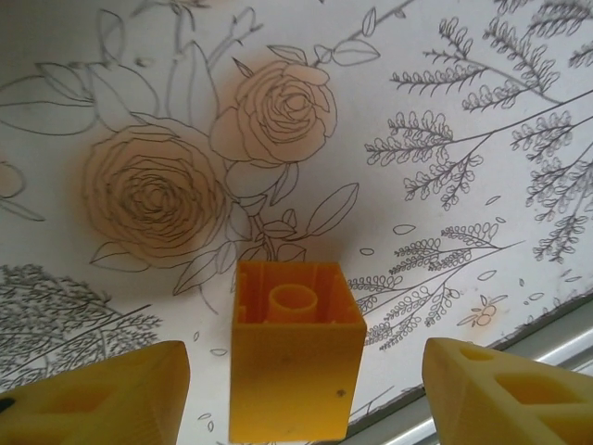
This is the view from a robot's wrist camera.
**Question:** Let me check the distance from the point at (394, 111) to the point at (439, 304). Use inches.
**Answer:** Roughly 2.7in

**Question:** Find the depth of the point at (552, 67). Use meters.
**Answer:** Roughly 0.098m

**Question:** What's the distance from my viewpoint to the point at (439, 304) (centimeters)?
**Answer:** Roughly 12.4cm

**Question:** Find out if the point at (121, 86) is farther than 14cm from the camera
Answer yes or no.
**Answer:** No

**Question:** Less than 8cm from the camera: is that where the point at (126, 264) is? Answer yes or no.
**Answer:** No

